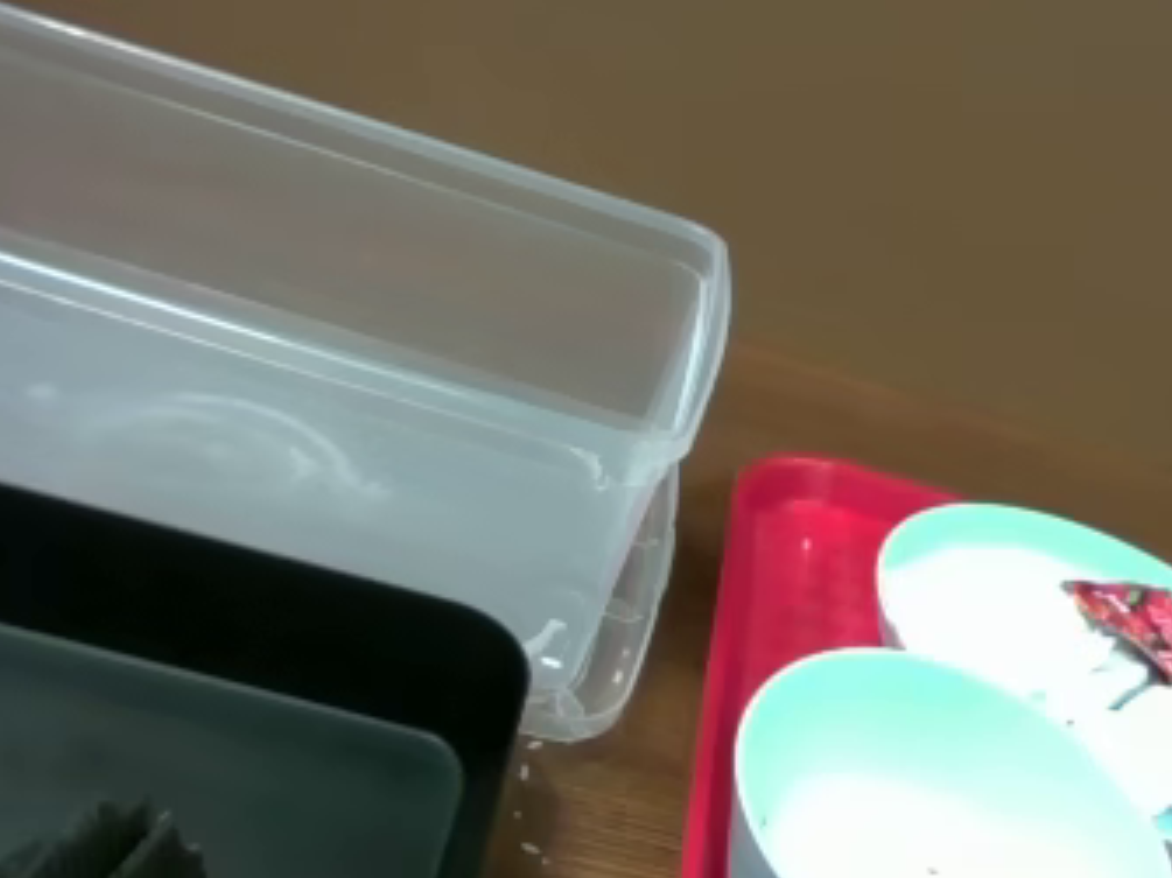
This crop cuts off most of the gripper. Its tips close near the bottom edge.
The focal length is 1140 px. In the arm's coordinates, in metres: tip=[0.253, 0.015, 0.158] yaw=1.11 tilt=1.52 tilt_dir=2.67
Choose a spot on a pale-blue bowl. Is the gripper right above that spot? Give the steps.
Pale-blue bowl: at (949, 837)
Where the gripper would land: below the picture
Gap right in the picture ~ 0.119 m
Gap up in the picture ~ 0.176 m
Picture right, in the arm's axes = (cos(yaw), sin(yaw)) = (cos(1.11), sin(1.11)) = (0.445, 0.896)
Picture up, in the arm's axes = (-sin(yaw), cos(yaw)) = (-0.896, 0.445)
Move = gap right * picture right + gap up * picture up = 0.119 * (0.445, 0.896) + 0.176 * (-0.896, 0.445) = (-0.105, 0.185) m
Goal = tip + move = (0.253, 0.015) + (-0.105, 0.185) = (0.148, 0.200) m
Distance to move = sqrt((-0.105)**2 + 0.185**2) = 0.213 m
Lined up (within 0.02 m)? 0.213 >= 0.02, so no
